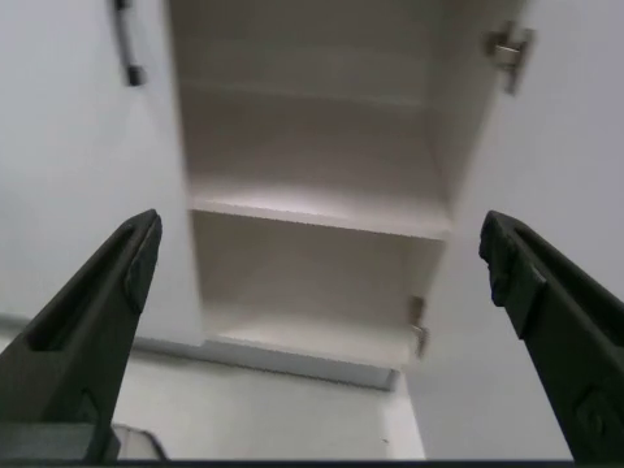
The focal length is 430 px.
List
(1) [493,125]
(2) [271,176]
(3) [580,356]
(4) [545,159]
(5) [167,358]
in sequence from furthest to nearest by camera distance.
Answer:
(5) [167,358], (2) [271,176], (1) [493,125], (4) [545,159], (3) [580,356]

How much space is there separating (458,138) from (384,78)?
1.176 ft

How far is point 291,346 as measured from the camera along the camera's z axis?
2.431ft

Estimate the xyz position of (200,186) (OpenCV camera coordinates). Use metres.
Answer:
(-0.167, -0.070, 0.623)

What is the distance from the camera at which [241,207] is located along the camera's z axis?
0.592 meters

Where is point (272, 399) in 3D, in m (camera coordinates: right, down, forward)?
(-0.078, 0.314, 0.799)

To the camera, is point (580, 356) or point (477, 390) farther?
point (477, 390)

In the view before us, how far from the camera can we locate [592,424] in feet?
0.264

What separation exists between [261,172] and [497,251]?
1.894ft

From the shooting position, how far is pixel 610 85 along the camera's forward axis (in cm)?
30.8

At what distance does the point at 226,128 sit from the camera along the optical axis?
0.785 meters

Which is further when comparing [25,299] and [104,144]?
[25,299]

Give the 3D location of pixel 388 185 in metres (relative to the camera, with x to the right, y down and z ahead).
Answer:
(0.114, -0.075, 0.660)

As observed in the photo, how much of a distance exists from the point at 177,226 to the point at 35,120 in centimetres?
22.8

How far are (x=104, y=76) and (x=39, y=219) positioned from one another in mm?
283

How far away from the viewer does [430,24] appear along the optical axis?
816 mm

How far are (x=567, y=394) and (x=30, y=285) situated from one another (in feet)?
2.824

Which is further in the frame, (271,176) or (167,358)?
(167,358)

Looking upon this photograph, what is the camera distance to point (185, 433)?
744mm

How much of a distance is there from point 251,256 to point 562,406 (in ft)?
2.674

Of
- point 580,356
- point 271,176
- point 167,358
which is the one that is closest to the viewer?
point 580,356

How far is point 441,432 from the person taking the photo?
1.911ft

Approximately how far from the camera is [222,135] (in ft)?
2.498
